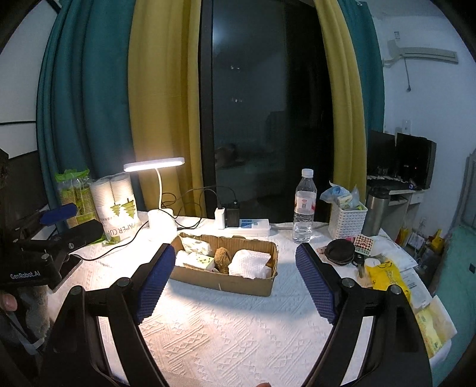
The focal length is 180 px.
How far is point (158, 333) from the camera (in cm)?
25.3
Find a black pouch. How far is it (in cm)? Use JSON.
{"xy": [339, 251], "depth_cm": 41.0}
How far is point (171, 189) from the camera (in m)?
0.733
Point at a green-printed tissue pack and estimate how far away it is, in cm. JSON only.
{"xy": [202, 260], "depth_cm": 39.1}
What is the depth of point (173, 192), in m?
0.744
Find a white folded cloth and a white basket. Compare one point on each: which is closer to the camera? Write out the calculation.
White folded cloth: pixel (248, 263), depth ≈ 36.3 cm
White basket: pixel (346, 222), depth ≈ 47.4 cm
Depths: 36.3 < 47.4
Answer: white folded cloth
